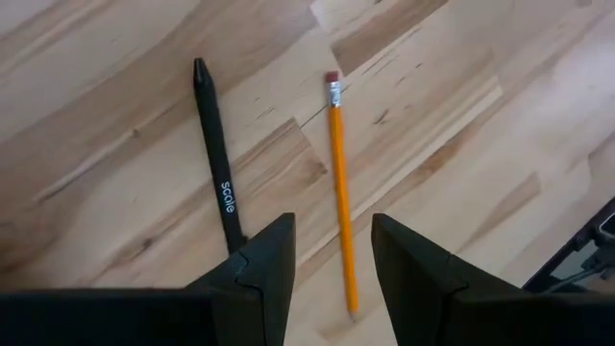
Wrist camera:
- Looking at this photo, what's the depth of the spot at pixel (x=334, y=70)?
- Around 18.0 cm.
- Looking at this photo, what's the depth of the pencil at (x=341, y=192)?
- Around 20.5 cm.
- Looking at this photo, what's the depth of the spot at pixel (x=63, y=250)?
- Around 15.1 cm.
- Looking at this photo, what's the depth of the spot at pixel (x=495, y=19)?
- Around 21.7 cm.
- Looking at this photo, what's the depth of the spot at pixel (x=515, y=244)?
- Around 31.6 cm.
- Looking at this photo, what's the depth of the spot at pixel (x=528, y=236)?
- Around 32.1 cm.
